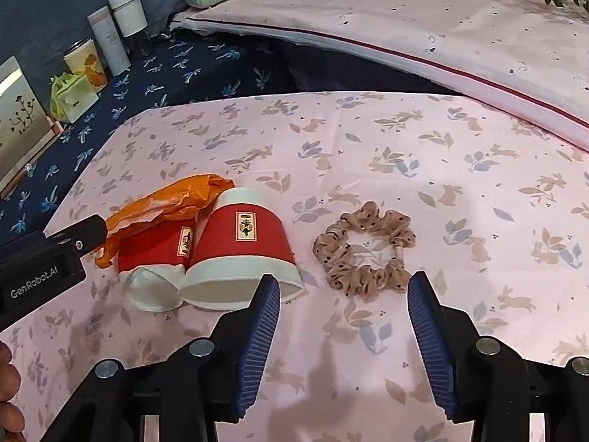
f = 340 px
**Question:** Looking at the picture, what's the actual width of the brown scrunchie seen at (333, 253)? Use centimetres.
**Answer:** Looks like 7.0cm.

